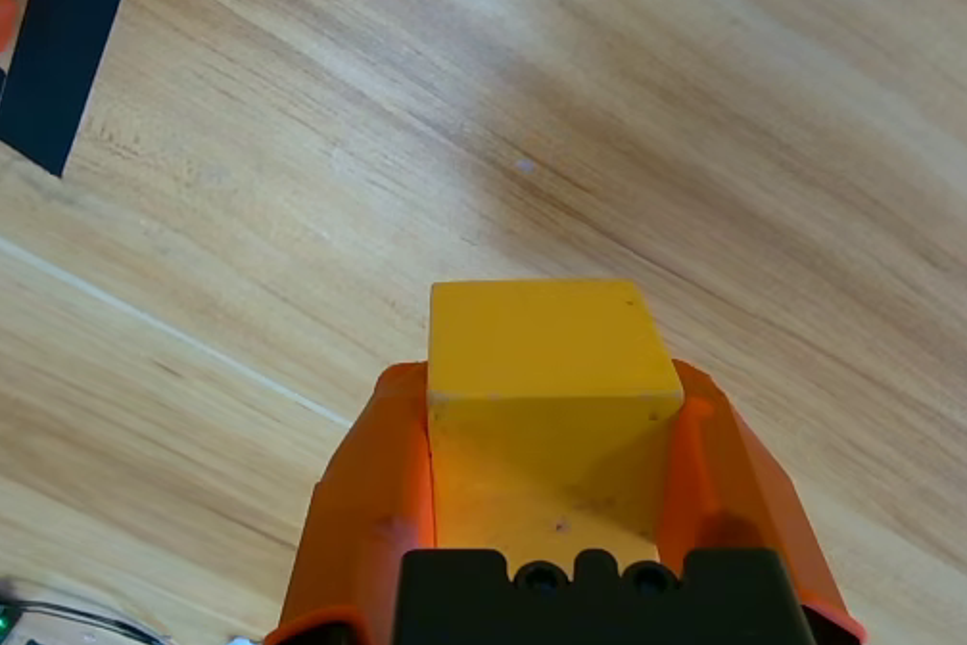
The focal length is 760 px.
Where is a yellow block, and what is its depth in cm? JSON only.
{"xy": [555, 386], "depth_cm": 11.8}
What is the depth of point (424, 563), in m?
0.080
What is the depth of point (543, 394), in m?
0.117
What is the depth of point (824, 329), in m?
0.214
